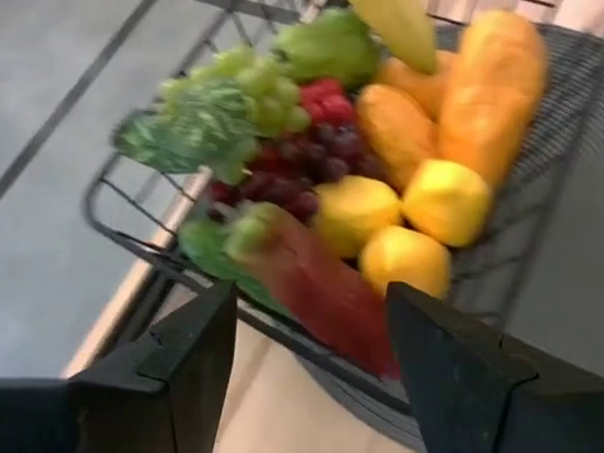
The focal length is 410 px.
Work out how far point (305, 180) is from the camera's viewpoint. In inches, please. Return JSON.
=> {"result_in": 10.5}
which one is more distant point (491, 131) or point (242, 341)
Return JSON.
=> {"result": "point (242, 341)"}
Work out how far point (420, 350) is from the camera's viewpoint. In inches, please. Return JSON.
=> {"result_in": 3.4}
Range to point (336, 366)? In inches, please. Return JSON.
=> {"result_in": 7.4}
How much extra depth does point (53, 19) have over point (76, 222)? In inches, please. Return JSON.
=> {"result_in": 17.1}
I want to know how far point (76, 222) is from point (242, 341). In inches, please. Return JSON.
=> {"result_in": 52.2}
